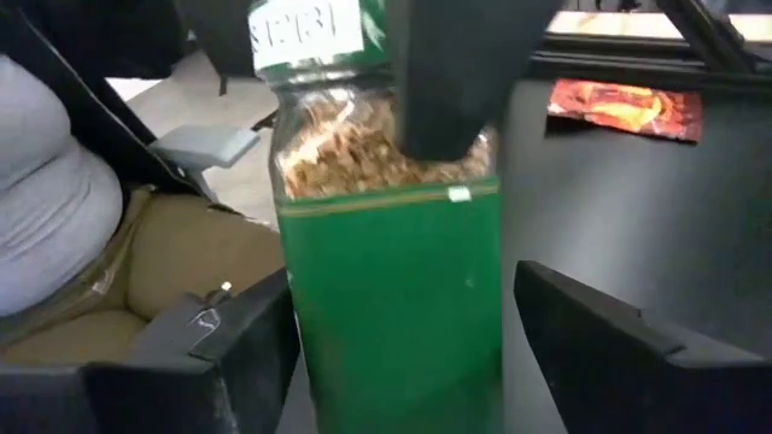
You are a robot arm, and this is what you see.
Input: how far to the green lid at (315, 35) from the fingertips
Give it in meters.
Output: 0.068 meters.
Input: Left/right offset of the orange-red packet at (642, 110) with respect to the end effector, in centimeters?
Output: Right: 22.4 centimeters.
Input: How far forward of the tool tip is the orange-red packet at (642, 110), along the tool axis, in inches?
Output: 10.3 inches.
